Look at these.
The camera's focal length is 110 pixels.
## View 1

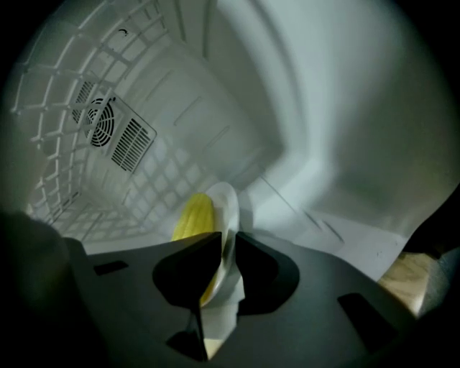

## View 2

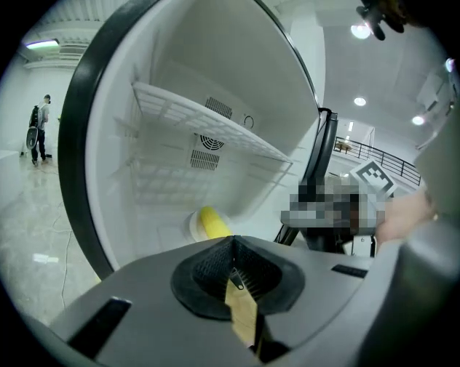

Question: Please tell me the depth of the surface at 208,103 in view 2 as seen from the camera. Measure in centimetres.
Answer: around 24.6 cm

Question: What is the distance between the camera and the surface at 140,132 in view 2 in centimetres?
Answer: around 17.2 cm

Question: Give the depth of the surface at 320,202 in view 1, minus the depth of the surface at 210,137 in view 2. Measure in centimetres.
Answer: -17.8 cm

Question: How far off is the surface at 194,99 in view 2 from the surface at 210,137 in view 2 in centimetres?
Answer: around 10.2 cm

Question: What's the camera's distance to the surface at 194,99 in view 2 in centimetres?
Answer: around 22.2 cm

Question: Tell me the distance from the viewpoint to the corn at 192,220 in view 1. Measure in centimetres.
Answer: around 12.0 cm

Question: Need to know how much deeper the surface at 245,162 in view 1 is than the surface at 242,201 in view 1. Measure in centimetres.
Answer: around 2.9 cm

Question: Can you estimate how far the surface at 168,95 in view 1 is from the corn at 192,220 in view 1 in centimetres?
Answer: around 17.1 cm

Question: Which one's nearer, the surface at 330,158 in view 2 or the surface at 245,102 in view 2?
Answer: the surface at 330,158 in view 2

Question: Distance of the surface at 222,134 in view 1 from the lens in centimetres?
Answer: around 15.7 cm

